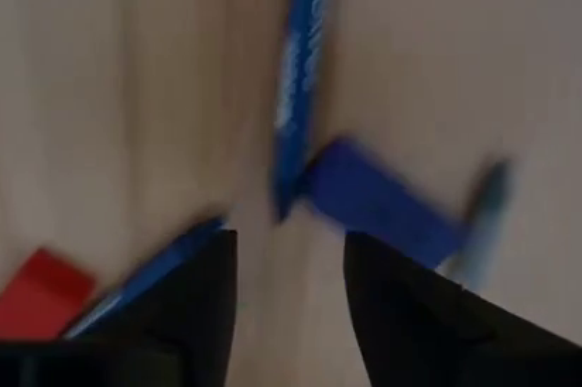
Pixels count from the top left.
Q1. Calculate the tool-frame translation, excluding approach, that aligns the gripper with the blue block at pixel column 382, row 201.
A1. 2.4 cm to the right and 0.6 cm up

Q2. what correction lines the end effector up with the long blue crayon at pixel column 305, row 60? horizontal and vertical
A2. 0.1 cm to the right and 4.4 cm up

Q3. How far are the fingers' ends from the thin grey pen at pixel column 482, row 223?
A3. 6.5 cm

Q4. What is the remaining forward travel for the fingers to reach the long blue crayon at pixel column 305, row 60?
A4. 1.6 cm

Q5. Along the approach direction, how far must the gripper still advance to reach the blue block at pixel column 382, row 201?
A5. 2.0 cm

